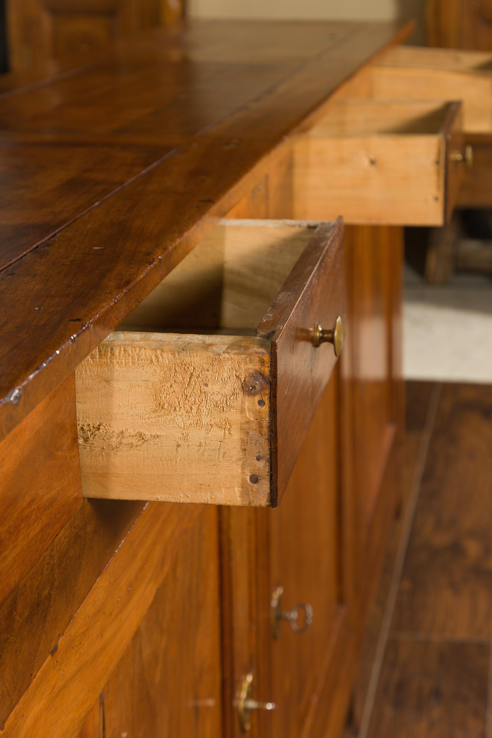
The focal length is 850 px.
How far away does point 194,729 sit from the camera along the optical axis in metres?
0.78

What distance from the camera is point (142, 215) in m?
0.61

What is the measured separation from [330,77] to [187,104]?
0.95 feet

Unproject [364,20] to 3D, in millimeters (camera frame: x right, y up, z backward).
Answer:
(477, 1400, -3428)

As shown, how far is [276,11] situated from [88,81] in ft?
9.17

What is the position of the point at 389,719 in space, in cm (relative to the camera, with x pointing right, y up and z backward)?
(28, -69, -167)

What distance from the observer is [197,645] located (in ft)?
2.56

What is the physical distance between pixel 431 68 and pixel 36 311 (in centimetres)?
126

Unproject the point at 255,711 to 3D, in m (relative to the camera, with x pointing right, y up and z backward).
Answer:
(0.01, -0.38, -0.95)

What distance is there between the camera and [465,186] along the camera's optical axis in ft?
12.1

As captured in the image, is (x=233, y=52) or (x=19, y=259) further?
(x=233, y=52)

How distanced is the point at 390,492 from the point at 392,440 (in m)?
0.13

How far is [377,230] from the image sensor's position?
1.76 metres

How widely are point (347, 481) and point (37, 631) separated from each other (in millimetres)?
1071

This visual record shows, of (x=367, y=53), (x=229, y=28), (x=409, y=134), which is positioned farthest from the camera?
(x=229, y=28)

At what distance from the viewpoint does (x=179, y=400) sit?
50 centimetres

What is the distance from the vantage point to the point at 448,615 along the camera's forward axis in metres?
1.94

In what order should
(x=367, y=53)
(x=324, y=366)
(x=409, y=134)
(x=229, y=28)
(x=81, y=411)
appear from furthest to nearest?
(x=229, y=28)
(x=367, y=53)
(x=409, y=134)
(x=324, y=366)
(x=81, y=411)

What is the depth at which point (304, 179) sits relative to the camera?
1.08 meters

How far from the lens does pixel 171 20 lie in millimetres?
3686

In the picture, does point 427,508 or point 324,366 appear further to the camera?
point 427,508

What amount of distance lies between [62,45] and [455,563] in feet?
9.51

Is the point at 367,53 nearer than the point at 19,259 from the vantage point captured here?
No
